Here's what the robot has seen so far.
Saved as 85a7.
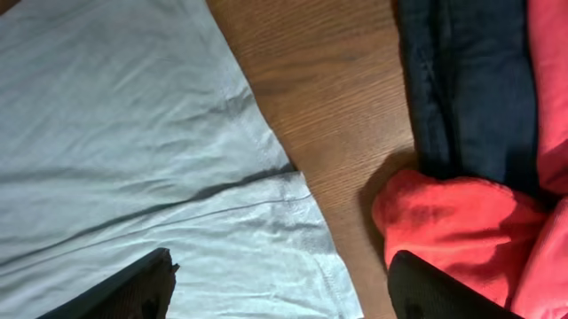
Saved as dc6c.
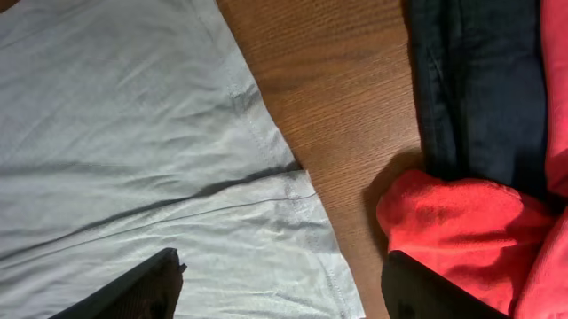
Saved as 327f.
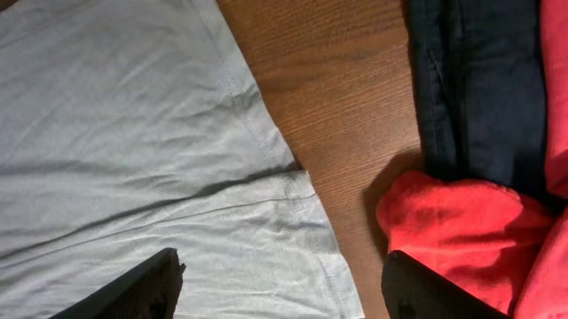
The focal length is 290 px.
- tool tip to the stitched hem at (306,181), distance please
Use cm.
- 13.0 centimetres.
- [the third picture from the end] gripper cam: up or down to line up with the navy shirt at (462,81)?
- Up.
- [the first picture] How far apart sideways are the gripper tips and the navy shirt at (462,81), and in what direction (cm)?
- 10.8 centimetres to the right.
